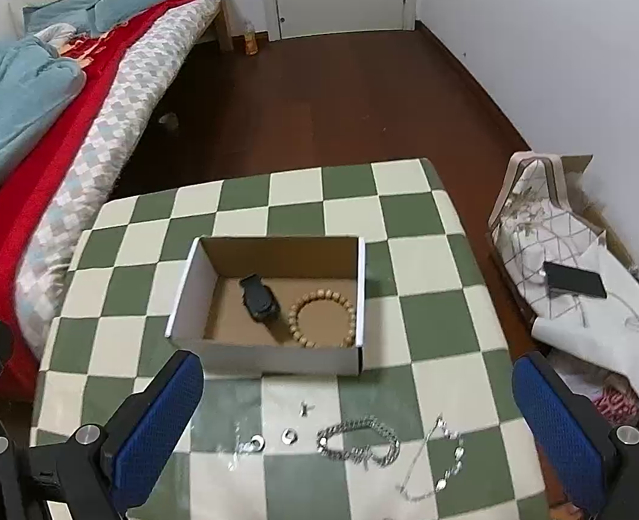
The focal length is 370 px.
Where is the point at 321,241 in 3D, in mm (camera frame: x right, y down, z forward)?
(2, -19, 379)

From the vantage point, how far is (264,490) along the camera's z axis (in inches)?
11.55

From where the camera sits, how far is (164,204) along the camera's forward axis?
0.535 m

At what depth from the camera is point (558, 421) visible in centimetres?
7.3

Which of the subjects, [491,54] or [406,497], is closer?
[406,497]

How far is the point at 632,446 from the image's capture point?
5.2 cm

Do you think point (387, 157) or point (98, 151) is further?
point (387, 157)

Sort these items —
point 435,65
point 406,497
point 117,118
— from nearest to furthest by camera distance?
point 406,497, point 117,118, point 435,65

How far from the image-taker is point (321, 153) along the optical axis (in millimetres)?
1281

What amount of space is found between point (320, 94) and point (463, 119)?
0.636 metres

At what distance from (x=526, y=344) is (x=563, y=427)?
2.814 ft

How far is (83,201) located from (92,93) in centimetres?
39.4

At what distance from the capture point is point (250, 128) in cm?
142.5

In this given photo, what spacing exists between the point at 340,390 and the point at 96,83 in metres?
0.978

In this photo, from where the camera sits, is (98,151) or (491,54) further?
(491,54)

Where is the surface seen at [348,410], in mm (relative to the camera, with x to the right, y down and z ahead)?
(26, 144, 334)

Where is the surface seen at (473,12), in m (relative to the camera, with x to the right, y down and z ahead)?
(0.643, -1.078, 1.254)

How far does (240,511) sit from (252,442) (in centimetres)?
7.1

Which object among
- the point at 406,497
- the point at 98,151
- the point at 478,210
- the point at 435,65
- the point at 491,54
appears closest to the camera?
the point at 406,497

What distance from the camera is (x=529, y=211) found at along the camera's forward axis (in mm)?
751

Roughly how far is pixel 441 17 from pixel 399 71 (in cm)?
43.5

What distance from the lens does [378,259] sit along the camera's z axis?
0.437 metres

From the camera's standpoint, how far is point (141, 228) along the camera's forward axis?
511 mm
